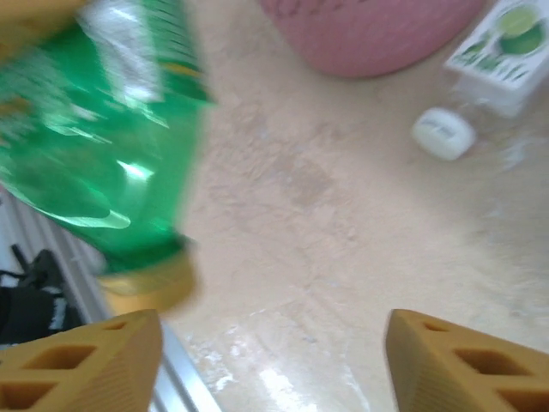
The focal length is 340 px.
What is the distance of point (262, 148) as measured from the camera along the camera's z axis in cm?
35.5

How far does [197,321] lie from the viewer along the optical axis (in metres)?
0.33

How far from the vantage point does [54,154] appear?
0.281 feet

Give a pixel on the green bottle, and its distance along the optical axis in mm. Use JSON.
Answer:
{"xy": [112, 146], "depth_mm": 85}

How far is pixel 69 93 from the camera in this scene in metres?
0.08

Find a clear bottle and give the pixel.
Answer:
[489, 69]

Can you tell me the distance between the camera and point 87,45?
77mm

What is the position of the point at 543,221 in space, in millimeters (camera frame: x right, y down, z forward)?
(180, 12, 222)

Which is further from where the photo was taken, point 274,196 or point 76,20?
point 274,196

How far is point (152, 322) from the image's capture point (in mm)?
88

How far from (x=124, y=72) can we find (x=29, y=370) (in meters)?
0.07

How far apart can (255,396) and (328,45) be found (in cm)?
29.8

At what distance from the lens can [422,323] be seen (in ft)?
0.27

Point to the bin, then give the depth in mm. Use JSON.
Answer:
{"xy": [369, 35], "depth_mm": 264}

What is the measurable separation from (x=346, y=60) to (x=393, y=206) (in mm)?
135

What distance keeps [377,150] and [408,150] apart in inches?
1.00

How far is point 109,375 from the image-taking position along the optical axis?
0.07 m

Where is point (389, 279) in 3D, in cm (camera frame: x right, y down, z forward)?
(8.9, 5.7, 25.6)

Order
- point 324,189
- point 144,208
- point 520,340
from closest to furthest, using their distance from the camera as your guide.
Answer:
point 144,208 < point 520,340 < point 324,189

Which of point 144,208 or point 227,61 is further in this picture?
point 227,61
